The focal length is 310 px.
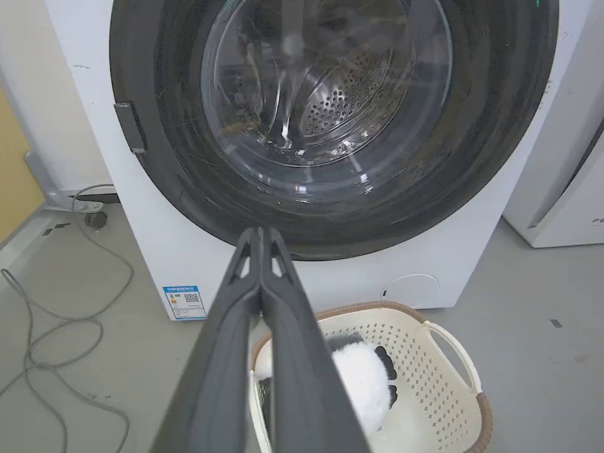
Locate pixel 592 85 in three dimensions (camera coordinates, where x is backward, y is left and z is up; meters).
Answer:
(-0.633, -0.581, 0.282)

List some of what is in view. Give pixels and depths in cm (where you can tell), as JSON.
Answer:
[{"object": "washing machine", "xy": [84, 81], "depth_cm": 33.1}, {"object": "fluffy white toy", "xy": [362, 384], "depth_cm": 45.4}, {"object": "floor", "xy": [560, 377], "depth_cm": 59.9}, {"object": "cream basket", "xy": [459, 359]}, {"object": "door", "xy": [326, 94], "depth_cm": 42.5}]

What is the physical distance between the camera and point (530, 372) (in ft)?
1.992

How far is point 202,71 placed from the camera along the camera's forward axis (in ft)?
1.179

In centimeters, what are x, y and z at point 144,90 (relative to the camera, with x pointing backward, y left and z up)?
(-32.5, 17.9, 15.5)

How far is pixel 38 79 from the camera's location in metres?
0.760

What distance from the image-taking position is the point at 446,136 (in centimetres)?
40.8

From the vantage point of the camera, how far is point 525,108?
1.222ft

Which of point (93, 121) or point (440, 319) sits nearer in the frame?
point (93, 121)

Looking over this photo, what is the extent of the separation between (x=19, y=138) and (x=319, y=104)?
3.139 ft

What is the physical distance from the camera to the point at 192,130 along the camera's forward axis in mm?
383

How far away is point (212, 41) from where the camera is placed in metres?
0.341

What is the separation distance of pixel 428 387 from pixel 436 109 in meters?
0.426

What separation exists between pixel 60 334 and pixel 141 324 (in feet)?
0.631

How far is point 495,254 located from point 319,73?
71.0cm

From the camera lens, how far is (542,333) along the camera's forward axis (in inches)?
26.48

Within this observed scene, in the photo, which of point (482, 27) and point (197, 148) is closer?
point (482, 27)
